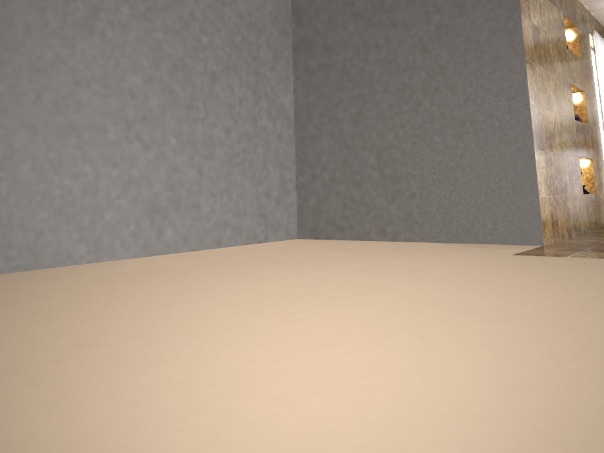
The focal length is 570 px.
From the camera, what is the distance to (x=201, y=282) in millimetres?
2971

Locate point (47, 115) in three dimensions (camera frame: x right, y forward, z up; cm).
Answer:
(-169, 368, 72)

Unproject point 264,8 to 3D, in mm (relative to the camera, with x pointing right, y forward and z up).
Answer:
(-376, 5350, 2137)

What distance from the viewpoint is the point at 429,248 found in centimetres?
442

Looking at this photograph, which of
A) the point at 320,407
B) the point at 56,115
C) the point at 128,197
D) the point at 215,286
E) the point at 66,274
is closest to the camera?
the point at 320,407

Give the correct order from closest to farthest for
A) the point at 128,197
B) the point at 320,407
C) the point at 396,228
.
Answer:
the point at 320,407 < the point at 128,197 < the point at 396,228

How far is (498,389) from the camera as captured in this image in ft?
4.21

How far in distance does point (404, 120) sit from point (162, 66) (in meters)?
2.14

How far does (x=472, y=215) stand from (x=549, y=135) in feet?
3.08

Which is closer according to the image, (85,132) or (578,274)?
(578,274)

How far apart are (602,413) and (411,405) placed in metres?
0.34

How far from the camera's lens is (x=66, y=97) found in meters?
3.78

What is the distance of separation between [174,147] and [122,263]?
1042 millimetres

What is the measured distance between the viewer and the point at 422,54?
4823 millimetres

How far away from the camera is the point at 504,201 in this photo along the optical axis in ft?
14.8

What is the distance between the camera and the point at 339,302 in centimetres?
231

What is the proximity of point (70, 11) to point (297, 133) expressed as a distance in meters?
2.59

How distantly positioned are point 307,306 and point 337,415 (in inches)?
42.7

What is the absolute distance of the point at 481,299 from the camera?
2.30 m

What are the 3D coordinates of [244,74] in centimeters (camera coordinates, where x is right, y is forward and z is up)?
(-54, 515, 140)

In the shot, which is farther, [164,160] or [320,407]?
[164,160]

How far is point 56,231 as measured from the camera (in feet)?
12.5

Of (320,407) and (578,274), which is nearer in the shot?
(320,407)
